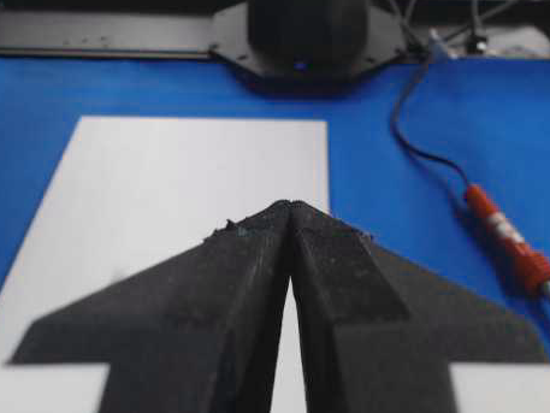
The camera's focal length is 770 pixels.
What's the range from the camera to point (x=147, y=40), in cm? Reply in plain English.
It's 72.0 centimetres away.
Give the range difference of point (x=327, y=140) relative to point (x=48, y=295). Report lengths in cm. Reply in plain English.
13.9 centimetres more distance.
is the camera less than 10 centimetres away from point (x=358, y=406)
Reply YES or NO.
YES.
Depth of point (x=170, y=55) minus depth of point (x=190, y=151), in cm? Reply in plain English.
12.4 centimetres, approximately.
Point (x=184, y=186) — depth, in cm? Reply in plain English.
It's 52.4 centimetres away.
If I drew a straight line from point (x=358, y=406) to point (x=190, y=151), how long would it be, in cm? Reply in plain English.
Looks like 50.2 centimetres.
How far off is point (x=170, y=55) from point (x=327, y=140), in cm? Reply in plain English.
About 19.0 centimetres.
